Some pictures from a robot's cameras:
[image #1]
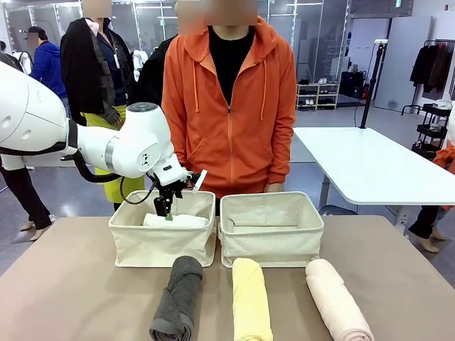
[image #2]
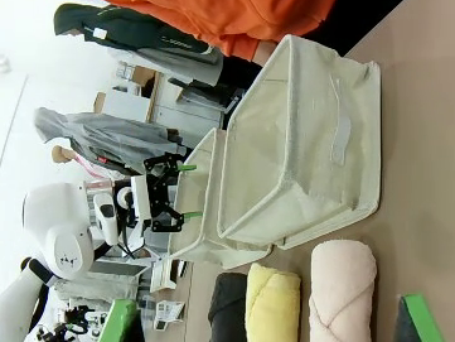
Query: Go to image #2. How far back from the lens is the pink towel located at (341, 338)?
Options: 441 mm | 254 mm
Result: 441 mm
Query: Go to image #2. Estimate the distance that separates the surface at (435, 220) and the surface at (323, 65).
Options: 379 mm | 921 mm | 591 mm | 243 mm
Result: 243 mm
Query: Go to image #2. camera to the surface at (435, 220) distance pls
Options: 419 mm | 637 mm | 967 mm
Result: 419 mm
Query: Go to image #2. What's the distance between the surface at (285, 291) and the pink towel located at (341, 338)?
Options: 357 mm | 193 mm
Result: 193 mm
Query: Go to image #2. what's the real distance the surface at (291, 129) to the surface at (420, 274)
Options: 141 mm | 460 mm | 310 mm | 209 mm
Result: 209 mm
